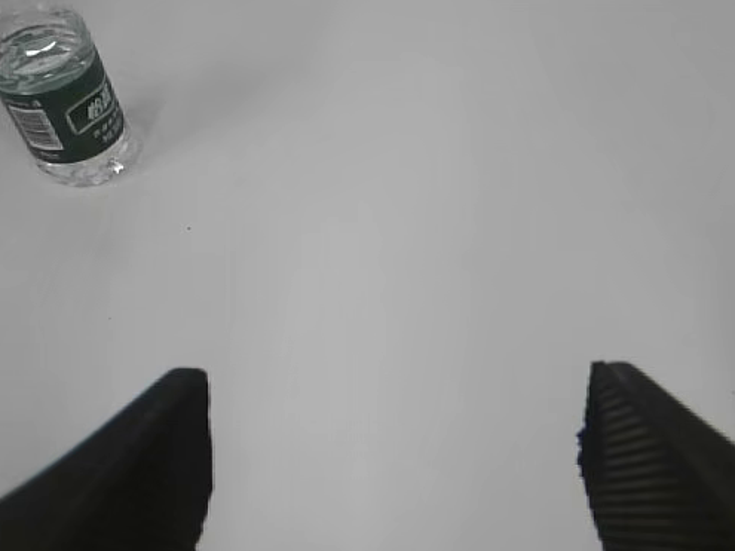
**Question:** Tell me if the bottle is further right than the fingers.
**Answer:** No.

**Question:** How far forward must the end effector still travel before its fingertips draw even with the bottle (millimeters)? Reply in plain English.
**Answer:** About 296 mm along the axis.

**Question:** up or down, tool frame, gripper line to the bottle, how far
In millimeters, please. Reply in plain English.
**Answer:** Looks like 19 mm up.

